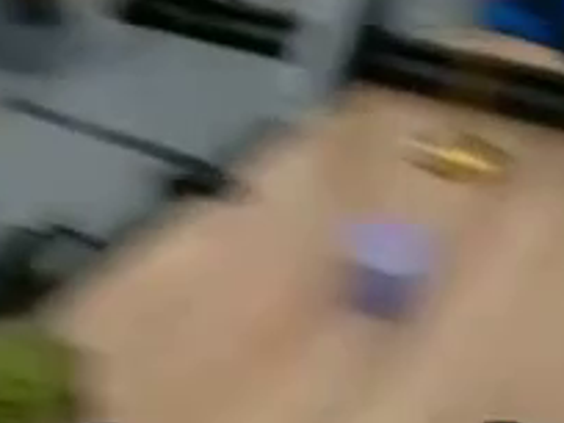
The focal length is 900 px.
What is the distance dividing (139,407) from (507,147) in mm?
436

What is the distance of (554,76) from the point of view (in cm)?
84.1

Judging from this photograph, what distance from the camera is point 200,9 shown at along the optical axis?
972 millimetres

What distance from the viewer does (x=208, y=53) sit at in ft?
3.15

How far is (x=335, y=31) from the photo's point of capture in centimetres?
82.8

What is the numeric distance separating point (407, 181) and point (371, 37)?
0.608 feet

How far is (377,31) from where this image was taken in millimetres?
837

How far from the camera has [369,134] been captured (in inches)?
31.02

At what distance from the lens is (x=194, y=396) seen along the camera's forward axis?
47.3 centimetres

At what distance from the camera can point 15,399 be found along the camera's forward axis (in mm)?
362

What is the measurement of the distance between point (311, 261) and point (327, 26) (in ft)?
0.99

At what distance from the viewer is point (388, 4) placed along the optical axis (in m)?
0.82

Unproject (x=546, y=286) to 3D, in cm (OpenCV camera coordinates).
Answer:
(16.8, 4.9, 58.8)

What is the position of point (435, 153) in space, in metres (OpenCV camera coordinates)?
(0.123, -0.045, 0.752)

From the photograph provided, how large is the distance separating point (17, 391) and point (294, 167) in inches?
15.42

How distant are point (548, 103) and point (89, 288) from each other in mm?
456

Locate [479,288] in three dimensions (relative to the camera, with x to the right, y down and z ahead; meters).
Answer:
(0.125, 0.051, 0.581)

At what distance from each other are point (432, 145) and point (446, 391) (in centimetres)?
31.5
